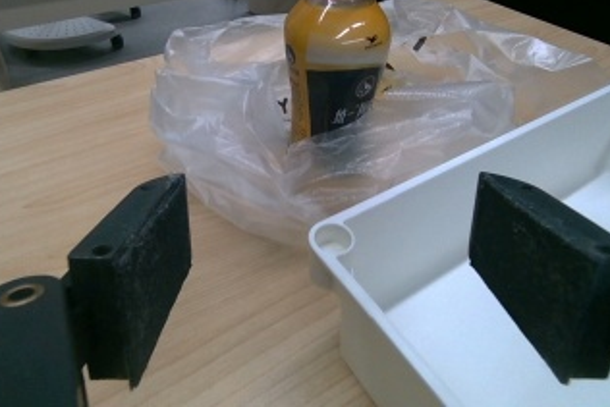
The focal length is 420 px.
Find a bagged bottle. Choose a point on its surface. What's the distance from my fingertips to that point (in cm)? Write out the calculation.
Where the fingertips would meet: at (323, 203), depth ≈ 11.4 cm
Bagged bottle: at (336, 51), depth ≈ 21.0 cm
Ahead = object depth - fingertip depth = 21.0 - 11.4 = 9.6 cm
Right of the fingertips ≈ 1.5 cm
Down from the fingertips ≈ -7.0 cm
Total distance = √(ahead² + right² + down²) = √(9.6² + 1.5² + (-7.0)²) = 12.0 cm
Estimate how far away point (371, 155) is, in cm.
20.0
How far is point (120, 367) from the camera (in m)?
0.07
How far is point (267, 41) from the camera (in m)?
0.34
